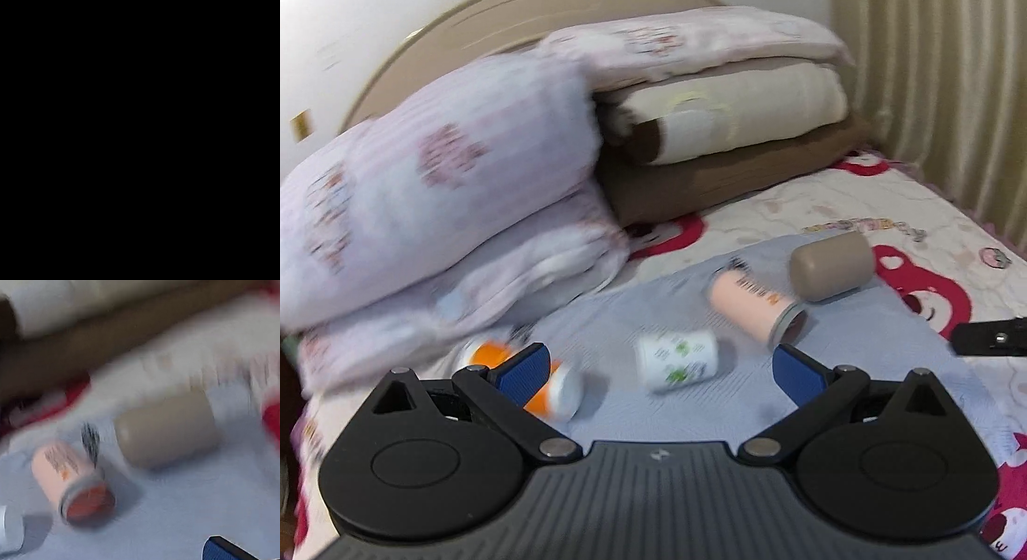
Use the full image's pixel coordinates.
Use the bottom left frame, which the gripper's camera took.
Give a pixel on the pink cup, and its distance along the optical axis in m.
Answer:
(72, 480), 0.360 m

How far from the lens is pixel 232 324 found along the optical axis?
63.5cm

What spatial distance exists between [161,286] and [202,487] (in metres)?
0.39

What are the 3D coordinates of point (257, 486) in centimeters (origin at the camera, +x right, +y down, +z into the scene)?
(11.9, 6.4, 36.1)

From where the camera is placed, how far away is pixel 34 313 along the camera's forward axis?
1.829ft

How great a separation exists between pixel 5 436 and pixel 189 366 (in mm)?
322

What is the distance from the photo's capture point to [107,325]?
2.037ft

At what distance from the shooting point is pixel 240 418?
1.529 feet

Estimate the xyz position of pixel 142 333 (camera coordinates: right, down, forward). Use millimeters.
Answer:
(6, -150, 638)

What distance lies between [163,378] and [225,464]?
230 mm

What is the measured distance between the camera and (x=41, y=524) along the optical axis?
408 mm

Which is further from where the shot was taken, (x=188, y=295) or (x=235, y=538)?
(x=188, y=295)

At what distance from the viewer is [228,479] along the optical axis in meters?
0.38

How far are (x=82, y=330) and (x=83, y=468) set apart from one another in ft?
1.03

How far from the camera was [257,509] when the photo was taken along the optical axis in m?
0.34

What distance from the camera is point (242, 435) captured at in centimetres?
43.8

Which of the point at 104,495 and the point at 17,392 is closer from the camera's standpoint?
the point at 104,495

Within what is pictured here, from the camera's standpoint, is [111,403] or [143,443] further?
[111,403]
